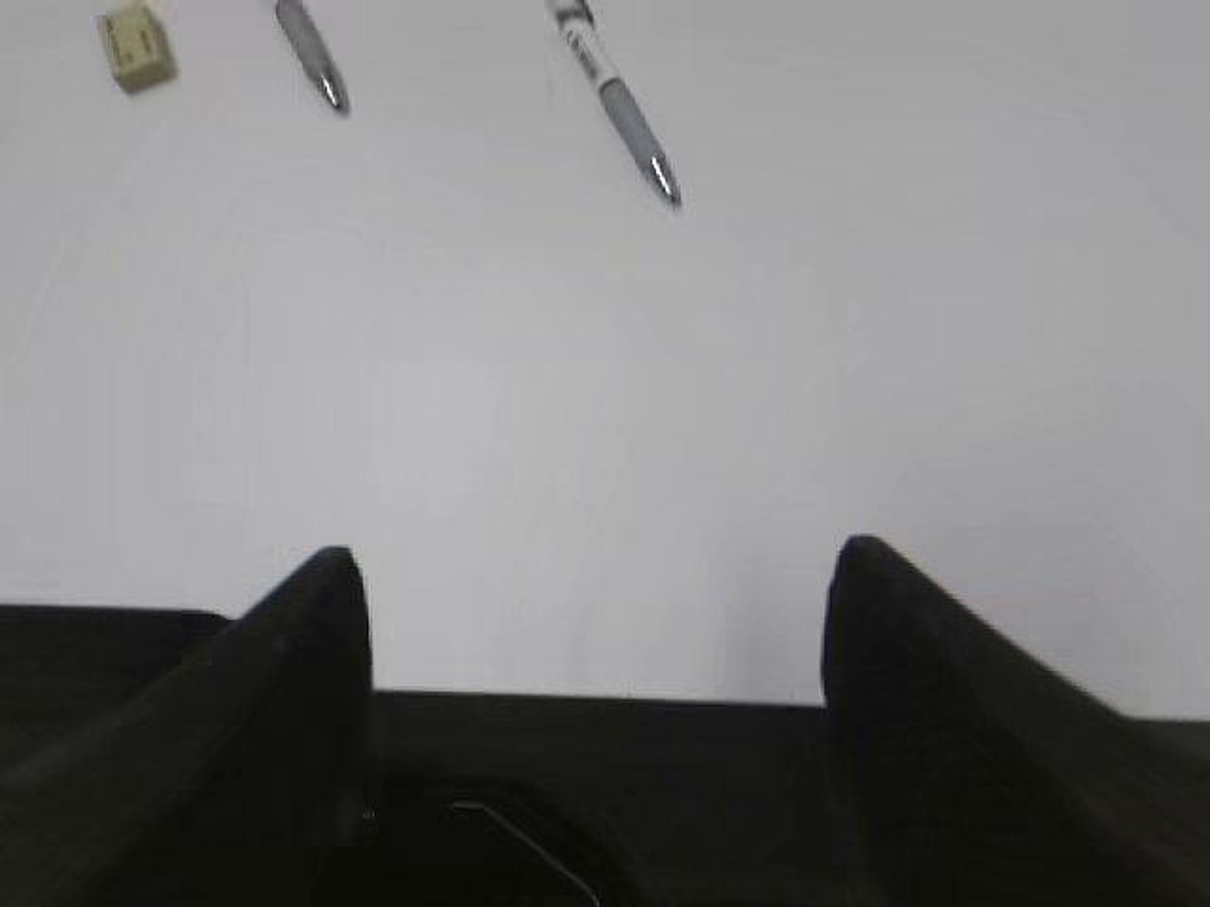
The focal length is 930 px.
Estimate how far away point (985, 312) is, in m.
0.337
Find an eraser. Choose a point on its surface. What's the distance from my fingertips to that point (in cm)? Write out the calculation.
Where the fingertips would meet: pixel (599, 612), depth ≈ 12.1 cm
Eraser: pixel (138, 42), depth ≈ 38.0 cm
Ahead = object depth - fingertip depth = 38.0 - 12.1 = 25.9 cm
Right of the fingertips ≈ -19.0 cm
Down from the fingertips ≈ -17.8 cm
Distance = sqrt(ahead^2 + right^2 + down^2) = sqrt(25.9^2 + (-19.0)^2 + (-17.8)^2) = 36.7 cm
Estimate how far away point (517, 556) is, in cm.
32.1
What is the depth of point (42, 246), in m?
0.367
